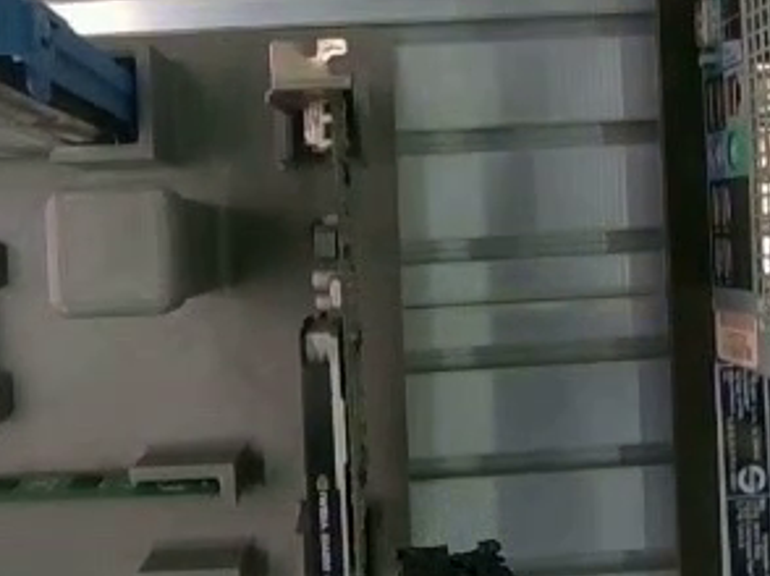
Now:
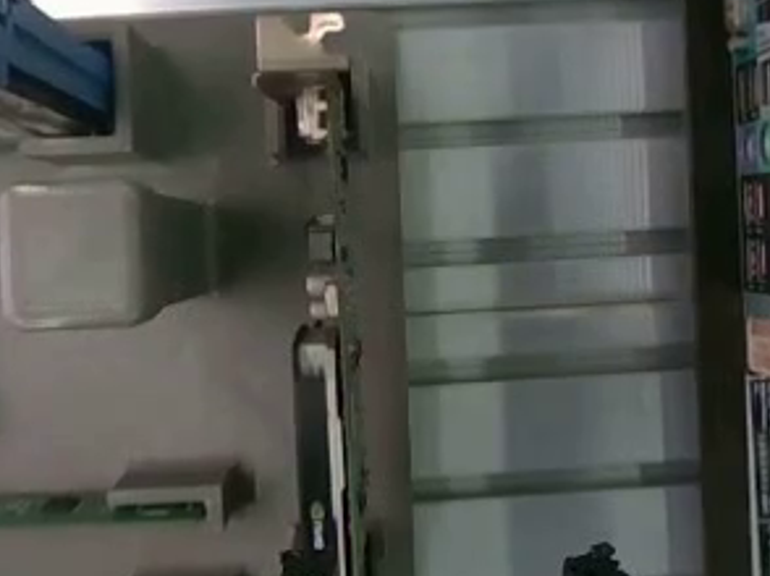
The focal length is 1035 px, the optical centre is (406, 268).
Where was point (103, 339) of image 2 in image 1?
[123, 330]
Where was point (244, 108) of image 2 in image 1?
[253, 117]
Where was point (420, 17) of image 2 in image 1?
[416, 32]
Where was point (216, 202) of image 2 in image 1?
[228, 204]
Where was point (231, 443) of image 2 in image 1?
[241, 425]
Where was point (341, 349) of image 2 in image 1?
[344, 338]
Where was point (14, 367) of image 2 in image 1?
[42, 356]
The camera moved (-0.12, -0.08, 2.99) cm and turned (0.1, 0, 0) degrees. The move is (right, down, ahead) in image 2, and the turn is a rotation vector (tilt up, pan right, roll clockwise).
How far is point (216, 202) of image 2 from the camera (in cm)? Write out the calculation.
In image 1: (228, 204)
Lens distortion: small
With the camera's turn undone = (228, 204) rotated by (-0.1, 0, 0) degrees = (228, 206)
Parallax in x = 228 - 216 = 12 px
Pixels from centre = 228 - 406 = -178 px
Depth = (focal length × move right - pixels from centre × move ahead) / parallax = (1035 × (-0.12) - (-178) × 2.99) / 12 = (-124.2 - (-532.22)) / 12 = 408.02 / 12 = 34.0 cm
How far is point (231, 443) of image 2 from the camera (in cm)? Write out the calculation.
In image 1: (241, 425)
Lens distortion: small
With the camera's turn undone = (241, 425) rotated by (-0.1, 0, 0) degrees = (241, 427)
Parallax in y = 427 - 443 = -16 px
Pixels from centre = 427 - 268 = 159 px
Depth = (focal length × move down - pixels from centre × move ahead) / parallax = (1035 × (-0.08) - 159 × 2.99) / (-16) = (-82.8 - 475.41) / (-16) = -558.21 / (-16) = 34.9 cm
